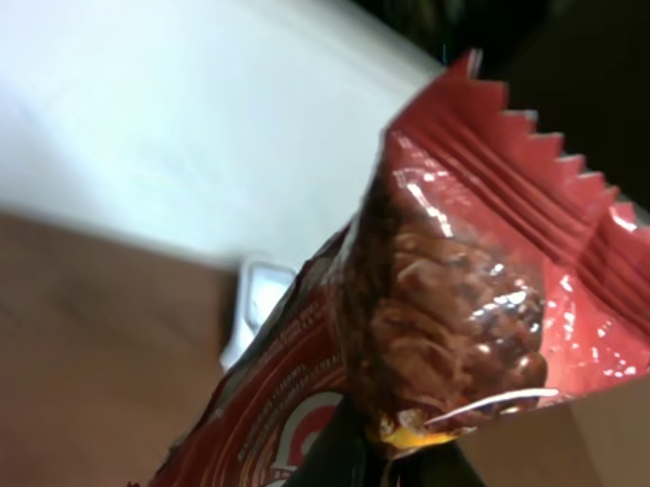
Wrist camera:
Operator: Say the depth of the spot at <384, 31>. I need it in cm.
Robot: 47.0 centimeters.
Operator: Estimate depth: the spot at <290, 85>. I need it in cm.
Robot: 47.9 centimeters.
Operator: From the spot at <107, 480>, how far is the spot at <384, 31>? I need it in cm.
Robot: 50.9 centimeters.
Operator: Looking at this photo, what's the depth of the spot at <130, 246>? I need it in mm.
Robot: 605 millimeters.
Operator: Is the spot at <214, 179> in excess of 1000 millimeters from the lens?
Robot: No.
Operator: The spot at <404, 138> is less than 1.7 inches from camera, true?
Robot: No.
